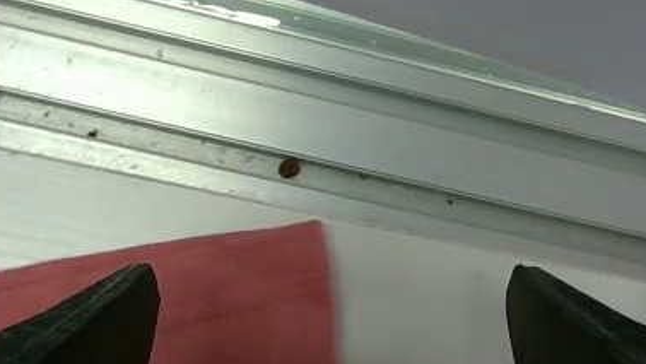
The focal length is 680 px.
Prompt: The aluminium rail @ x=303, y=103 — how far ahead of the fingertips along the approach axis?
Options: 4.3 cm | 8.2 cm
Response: 8.2 cm

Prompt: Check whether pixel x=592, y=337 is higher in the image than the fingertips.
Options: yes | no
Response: no

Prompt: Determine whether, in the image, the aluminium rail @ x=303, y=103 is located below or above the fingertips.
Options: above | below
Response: above

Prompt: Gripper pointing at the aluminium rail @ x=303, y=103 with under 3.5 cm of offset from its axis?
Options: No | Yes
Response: Yes

